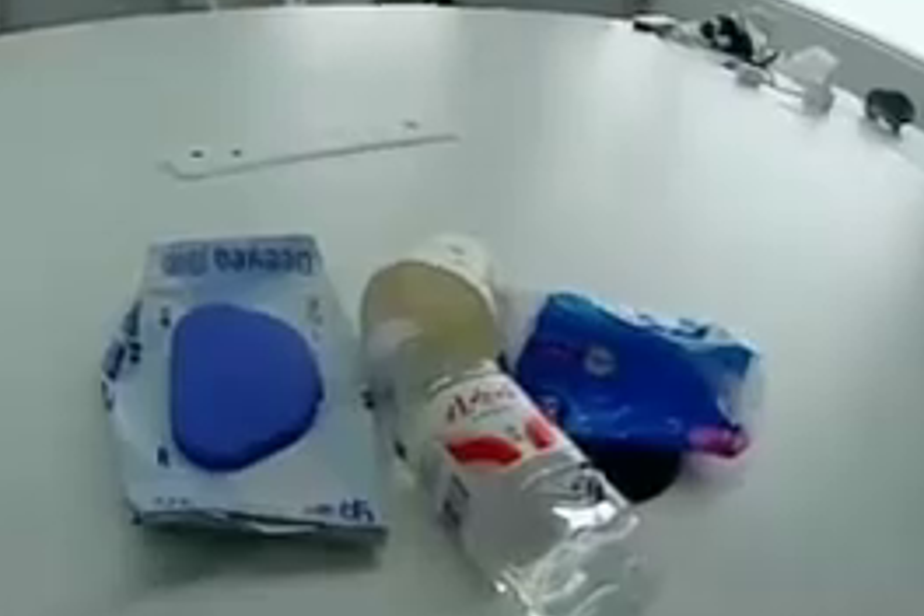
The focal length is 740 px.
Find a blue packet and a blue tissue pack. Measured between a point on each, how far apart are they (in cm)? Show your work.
Blue packet: at (628, 376), depth ~ 37.2 cm
Blue tissue pack: at (229, 365), depth ~ 35.7 cm
Difference in the image plane ~ 20.3 cm
Depth difference = 37.2 - 35.7 = 1.5 cm
Distance = sqrt(difference in the image plane**2 + depth difference**2) = sqrt(20.3**2 + 1.5**2) = 20.4 cm
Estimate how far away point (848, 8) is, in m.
2.003
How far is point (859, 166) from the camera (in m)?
1.007
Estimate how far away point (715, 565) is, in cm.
31.5
